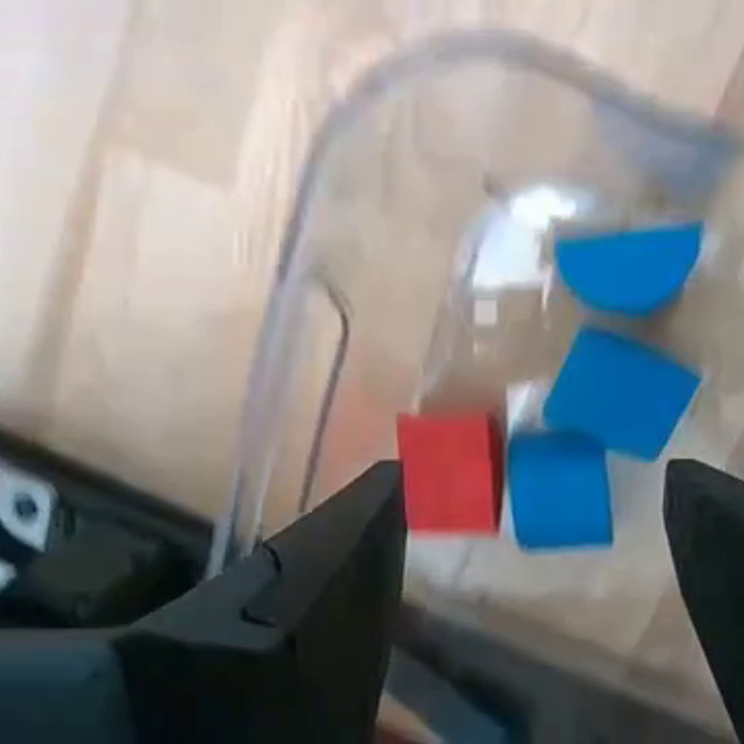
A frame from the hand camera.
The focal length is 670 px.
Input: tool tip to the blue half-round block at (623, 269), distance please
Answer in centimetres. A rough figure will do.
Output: 9
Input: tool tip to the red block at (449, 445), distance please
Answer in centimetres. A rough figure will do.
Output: 9
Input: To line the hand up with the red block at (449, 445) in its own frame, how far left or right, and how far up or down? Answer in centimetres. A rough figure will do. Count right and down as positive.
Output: (-2, 3)
